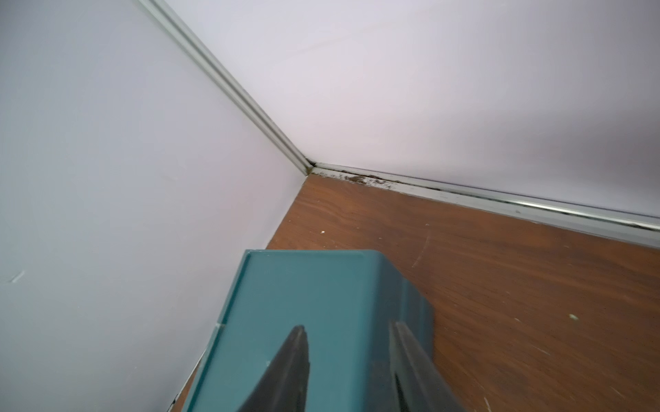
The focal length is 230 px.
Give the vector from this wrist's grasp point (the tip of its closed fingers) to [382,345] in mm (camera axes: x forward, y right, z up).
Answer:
(99, 40, -59)

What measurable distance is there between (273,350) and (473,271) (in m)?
0.307

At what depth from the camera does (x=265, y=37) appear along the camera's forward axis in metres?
0.356

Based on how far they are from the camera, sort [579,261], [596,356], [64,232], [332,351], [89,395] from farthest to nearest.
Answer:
[89,395]
[64,232]
[579,261]
[596,356]
[332,351]

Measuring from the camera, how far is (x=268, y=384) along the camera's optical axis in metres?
0.069

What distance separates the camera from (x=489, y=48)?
213 millimetres

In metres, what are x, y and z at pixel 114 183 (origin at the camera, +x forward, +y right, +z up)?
(0.431, -0.411, 0.039)

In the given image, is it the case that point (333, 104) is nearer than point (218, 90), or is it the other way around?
point (333, 104)

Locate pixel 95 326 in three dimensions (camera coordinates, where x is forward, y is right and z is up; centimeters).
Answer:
(45.1, -46.6, -21.9)

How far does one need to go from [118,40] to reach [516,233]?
0.716 metres

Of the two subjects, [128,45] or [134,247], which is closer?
[128,45]

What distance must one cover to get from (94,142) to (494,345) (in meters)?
0.690

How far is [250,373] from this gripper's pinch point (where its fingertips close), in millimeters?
166

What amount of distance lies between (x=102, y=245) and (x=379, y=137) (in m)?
0.557

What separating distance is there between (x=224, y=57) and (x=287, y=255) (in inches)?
16.63

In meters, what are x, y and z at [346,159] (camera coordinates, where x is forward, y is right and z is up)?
(0.582, 0.032, 0.111)

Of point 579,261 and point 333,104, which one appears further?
point 333,104

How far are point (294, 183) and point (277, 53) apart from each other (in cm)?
38.6

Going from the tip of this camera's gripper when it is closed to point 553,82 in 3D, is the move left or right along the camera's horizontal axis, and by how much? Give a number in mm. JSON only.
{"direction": "right", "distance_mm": 197}

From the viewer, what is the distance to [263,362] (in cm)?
20.9

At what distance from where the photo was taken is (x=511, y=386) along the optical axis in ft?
0.900

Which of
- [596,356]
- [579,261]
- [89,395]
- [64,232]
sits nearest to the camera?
[596,356]

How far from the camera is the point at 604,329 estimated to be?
25.9 centimetres

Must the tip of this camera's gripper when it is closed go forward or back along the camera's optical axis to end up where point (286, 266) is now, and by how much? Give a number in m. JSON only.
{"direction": "forward", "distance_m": 0.160}

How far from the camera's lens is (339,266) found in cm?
22.2

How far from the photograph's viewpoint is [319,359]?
0.187 m

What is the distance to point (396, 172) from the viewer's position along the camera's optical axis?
504mm
